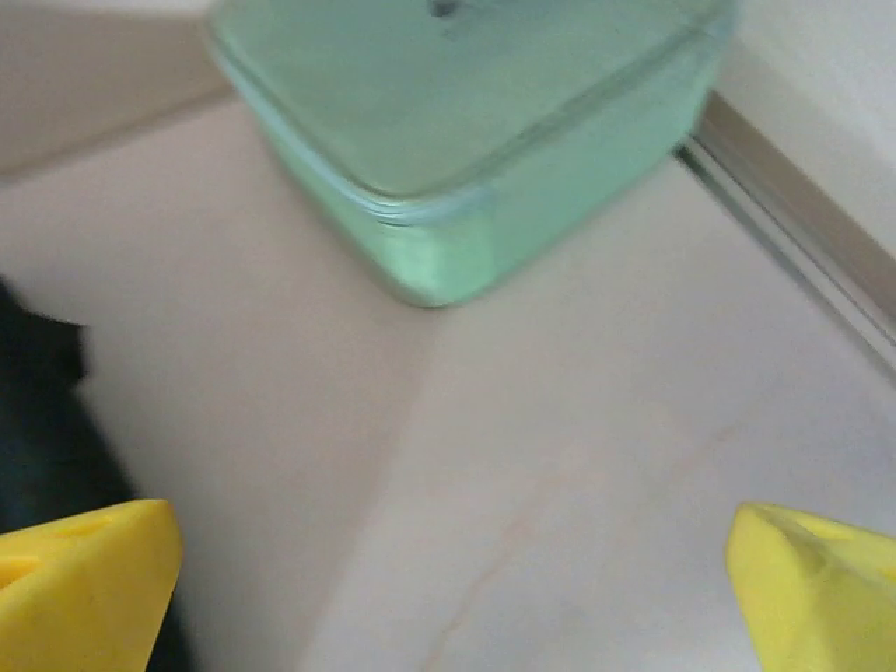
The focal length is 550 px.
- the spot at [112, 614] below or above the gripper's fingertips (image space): below
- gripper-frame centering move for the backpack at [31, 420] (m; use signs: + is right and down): (-0.208, +0.086)
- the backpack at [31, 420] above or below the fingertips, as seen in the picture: above
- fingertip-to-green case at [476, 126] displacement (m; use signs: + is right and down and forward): (+0.012, -0.045, +0.212)
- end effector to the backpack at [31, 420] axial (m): 0.151
